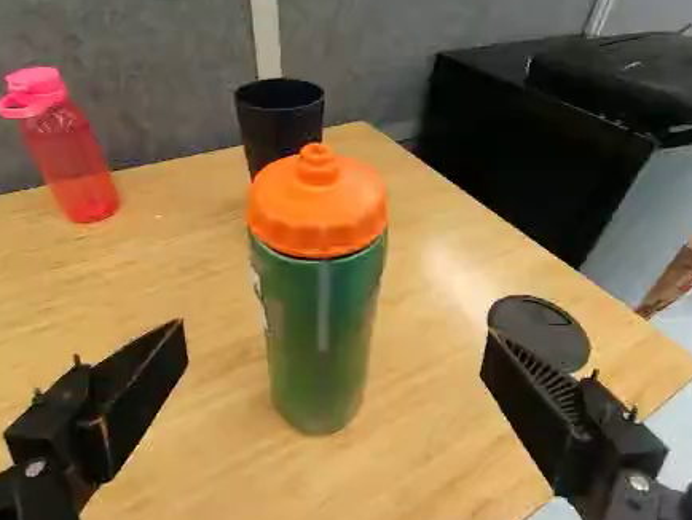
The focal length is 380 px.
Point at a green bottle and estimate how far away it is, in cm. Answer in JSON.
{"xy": [322, 330], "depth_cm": 20.3}
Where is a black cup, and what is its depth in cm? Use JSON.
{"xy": [276, 118], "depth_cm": 34.4}
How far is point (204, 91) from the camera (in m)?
0.594
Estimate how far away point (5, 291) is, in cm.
39.3
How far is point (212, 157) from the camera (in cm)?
62.0
